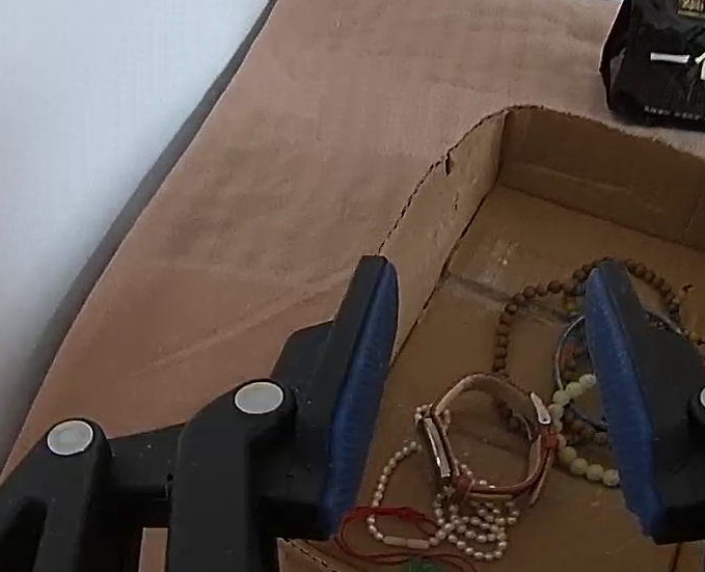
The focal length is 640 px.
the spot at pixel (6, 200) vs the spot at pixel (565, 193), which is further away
the spot at pixel (565, 193)

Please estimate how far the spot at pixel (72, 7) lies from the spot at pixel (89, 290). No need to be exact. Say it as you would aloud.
seventeen centimetres

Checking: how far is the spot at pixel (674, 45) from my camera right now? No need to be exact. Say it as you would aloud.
thirty-seven centimetres

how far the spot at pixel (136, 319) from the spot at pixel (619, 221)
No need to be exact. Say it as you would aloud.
twenty-eight centimetres

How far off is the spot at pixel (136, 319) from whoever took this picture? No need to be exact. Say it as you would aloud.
thirty-four centimetres

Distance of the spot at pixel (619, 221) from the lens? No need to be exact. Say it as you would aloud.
thirty-five centimetres

